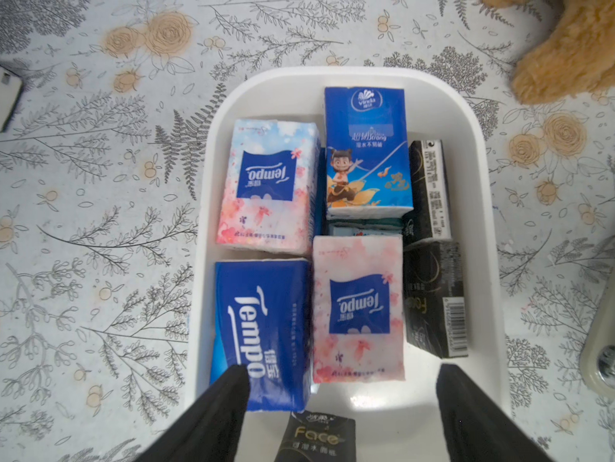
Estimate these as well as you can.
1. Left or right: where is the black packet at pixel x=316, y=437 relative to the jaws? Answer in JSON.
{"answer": "left"}
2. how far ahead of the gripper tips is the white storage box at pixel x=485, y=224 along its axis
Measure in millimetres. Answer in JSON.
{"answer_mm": 70}
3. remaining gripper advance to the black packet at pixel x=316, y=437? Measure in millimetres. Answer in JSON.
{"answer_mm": 24}
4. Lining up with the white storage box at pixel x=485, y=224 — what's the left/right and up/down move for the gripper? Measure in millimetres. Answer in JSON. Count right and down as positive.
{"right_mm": 79, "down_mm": -26}
